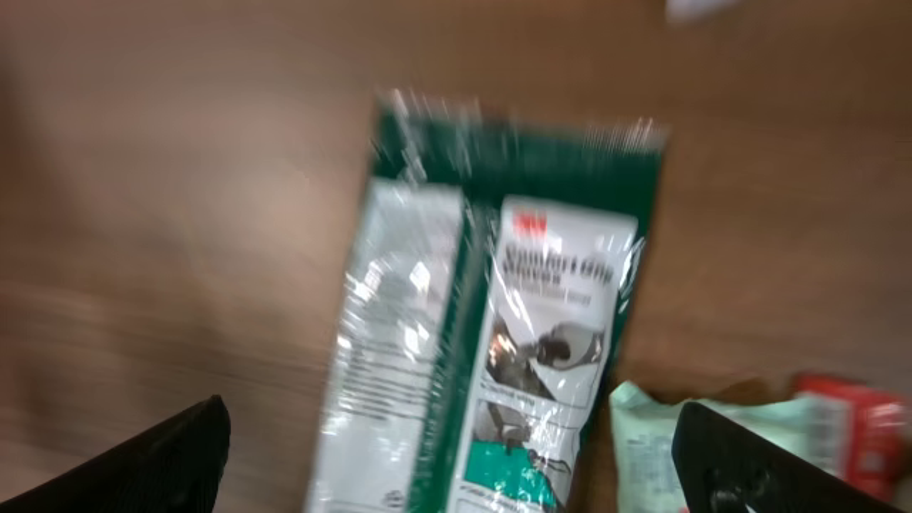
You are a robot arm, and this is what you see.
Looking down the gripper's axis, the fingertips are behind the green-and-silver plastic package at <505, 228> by 140mm.
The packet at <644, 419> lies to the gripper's right.
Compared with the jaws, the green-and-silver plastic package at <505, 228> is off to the right.
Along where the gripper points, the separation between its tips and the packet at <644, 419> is 76mm.
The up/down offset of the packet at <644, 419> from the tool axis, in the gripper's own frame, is 72mm down.
